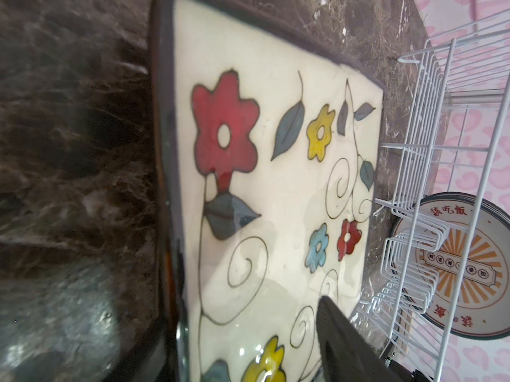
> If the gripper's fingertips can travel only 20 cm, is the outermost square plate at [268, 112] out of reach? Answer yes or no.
No.
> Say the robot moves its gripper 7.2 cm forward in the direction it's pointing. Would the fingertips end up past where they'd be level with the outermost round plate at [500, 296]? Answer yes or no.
No.
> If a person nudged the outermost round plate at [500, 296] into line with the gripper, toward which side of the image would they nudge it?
Left.
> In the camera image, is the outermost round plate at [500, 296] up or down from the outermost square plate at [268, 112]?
Down.
